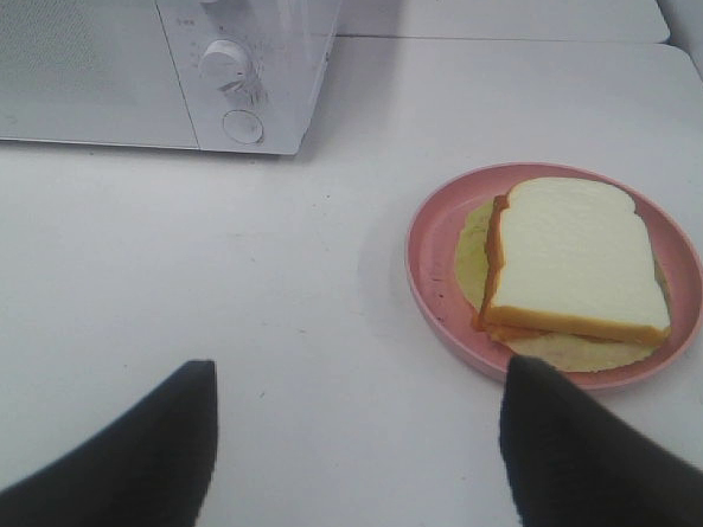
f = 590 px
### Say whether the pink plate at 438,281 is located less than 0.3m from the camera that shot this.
No

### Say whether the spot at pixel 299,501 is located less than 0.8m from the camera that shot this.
Yes

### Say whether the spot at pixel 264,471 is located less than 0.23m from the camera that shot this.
No

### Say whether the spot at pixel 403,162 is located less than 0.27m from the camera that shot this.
No

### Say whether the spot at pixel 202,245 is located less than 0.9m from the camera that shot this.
Yes

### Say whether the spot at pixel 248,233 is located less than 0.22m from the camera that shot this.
No

